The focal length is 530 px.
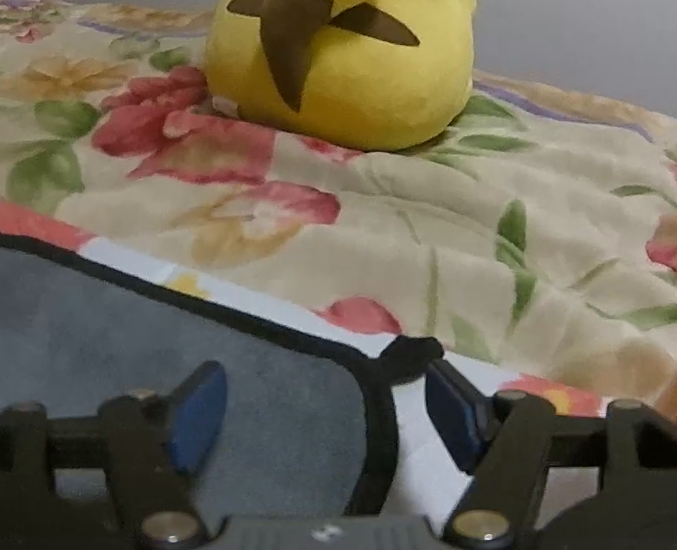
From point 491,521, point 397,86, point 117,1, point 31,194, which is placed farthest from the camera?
point 117,1

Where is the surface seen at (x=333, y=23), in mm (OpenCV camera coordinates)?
(-3, -180, 349)

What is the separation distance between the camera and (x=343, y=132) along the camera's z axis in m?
0.397

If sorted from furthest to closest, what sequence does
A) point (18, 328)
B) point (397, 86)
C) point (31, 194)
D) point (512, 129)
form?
point (512, 129) > point (397, 86) > point (31, 194) > point (18, 328)

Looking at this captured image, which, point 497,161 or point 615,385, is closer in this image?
point 615,385

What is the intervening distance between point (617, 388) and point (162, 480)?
0.241 m

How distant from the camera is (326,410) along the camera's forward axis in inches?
7.05

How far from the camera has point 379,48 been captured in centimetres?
36.4

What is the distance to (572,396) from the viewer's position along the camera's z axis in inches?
8.57

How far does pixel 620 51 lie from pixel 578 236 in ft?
3.675

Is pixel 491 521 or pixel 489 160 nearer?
pixel 491 521

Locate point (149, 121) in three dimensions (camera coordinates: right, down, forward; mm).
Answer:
(-149, -119, 385)

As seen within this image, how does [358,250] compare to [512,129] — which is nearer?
[358,250]

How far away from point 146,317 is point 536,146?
40.8 centimetres

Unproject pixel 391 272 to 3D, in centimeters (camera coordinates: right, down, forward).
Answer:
(2.9, -0.1, 29.5)

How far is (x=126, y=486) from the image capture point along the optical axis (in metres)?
0.065

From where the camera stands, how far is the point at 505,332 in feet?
0.887

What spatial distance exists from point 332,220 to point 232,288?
0.375ft

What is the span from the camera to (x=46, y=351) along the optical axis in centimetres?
17.5

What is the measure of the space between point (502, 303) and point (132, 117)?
30.9 centimetres

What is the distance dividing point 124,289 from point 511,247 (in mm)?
243

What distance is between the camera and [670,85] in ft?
3.808

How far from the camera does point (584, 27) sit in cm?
114.9
